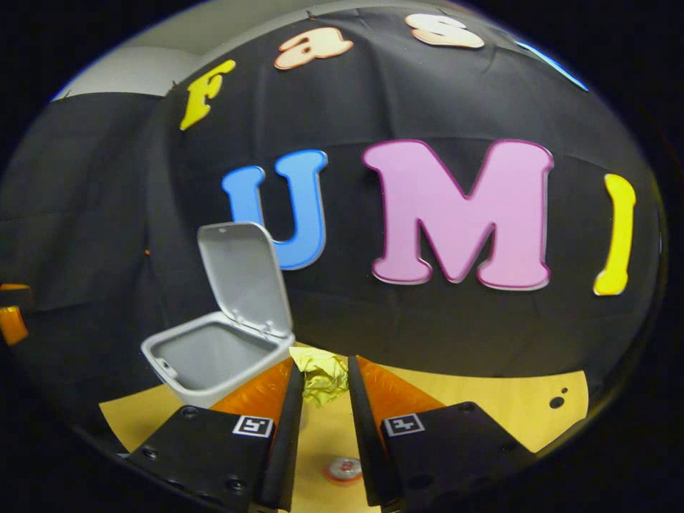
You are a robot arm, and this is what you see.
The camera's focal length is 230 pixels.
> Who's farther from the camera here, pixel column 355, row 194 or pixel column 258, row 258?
pixel column 355, row 194
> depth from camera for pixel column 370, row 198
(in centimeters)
41.7 cm
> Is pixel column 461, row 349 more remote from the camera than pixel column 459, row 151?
yes
